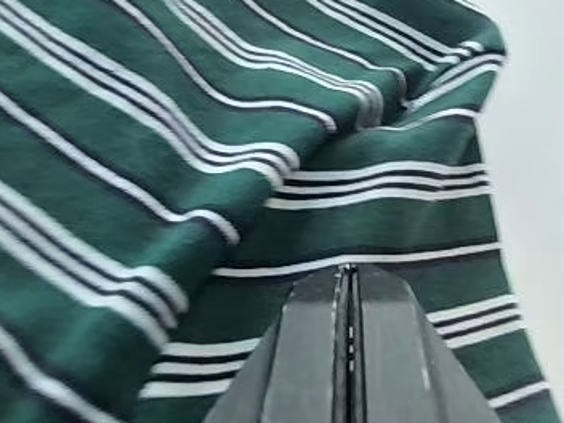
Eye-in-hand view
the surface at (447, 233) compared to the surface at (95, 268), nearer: the surface at (95, 268)
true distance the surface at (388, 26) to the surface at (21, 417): 12.7 centimeters
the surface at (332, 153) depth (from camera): 11.7 centimeters
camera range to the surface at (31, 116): 9.9 centimeters
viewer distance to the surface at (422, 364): 6.0 centimeters
